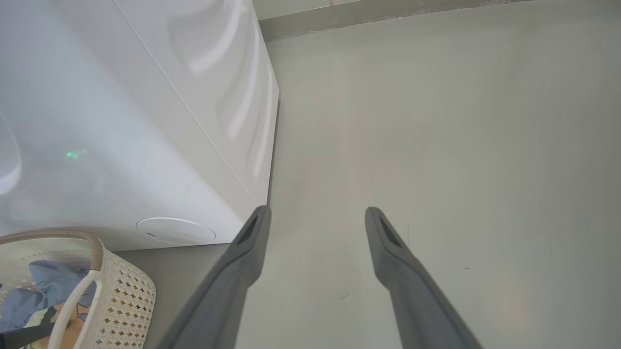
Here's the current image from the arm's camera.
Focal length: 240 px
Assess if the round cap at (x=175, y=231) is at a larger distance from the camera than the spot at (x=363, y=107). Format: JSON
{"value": false}
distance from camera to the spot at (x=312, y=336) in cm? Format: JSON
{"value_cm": 30.0}
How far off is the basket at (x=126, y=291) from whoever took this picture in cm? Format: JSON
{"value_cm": 30.9}
